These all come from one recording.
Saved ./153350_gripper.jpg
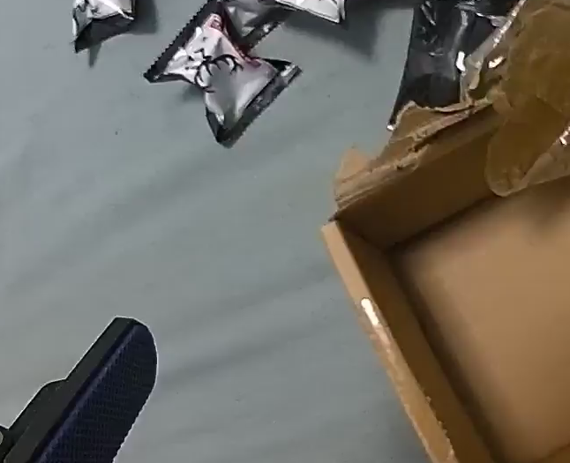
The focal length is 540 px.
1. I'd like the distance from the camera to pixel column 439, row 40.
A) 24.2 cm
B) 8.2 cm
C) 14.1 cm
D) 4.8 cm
A
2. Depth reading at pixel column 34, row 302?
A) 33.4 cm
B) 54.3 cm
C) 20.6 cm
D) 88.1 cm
A
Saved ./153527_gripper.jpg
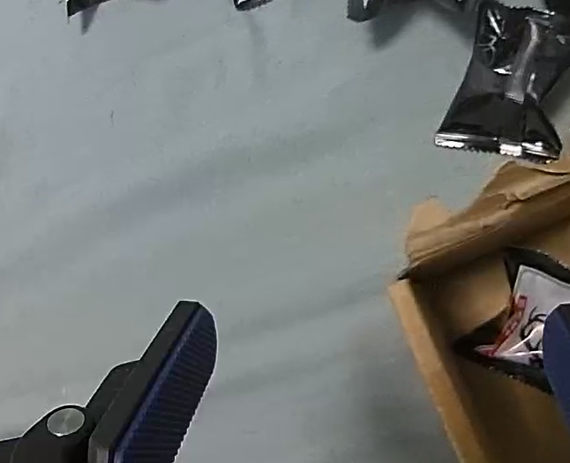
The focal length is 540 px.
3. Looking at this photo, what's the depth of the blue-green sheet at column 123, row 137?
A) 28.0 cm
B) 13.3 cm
A
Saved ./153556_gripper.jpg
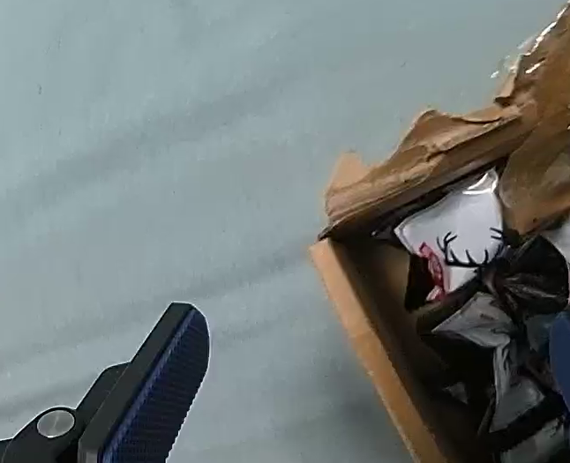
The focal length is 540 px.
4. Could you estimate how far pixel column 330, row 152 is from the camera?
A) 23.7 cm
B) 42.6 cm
A
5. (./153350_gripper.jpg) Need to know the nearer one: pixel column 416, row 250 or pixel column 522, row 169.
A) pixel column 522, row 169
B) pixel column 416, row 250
A
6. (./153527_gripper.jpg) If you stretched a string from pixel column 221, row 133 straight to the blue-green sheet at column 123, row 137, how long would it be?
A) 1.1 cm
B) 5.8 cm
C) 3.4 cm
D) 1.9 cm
B
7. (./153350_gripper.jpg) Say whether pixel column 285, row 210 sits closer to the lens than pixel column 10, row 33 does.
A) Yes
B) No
A
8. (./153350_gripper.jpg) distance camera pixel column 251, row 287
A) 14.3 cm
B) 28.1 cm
B
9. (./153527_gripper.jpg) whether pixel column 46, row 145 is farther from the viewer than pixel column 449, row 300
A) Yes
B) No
A
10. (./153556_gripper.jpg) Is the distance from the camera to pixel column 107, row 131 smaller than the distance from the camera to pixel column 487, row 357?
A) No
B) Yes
A
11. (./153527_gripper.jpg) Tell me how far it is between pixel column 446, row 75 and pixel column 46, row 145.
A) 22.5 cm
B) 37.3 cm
A
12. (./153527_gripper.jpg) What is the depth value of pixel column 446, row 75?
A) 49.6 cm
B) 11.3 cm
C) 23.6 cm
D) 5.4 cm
C
